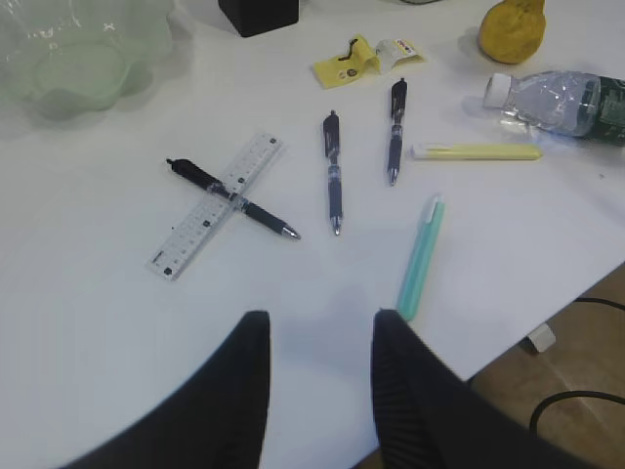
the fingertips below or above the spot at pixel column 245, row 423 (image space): Above.
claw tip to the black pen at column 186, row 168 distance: 14 inches.
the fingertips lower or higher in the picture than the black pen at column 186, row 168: Lower.
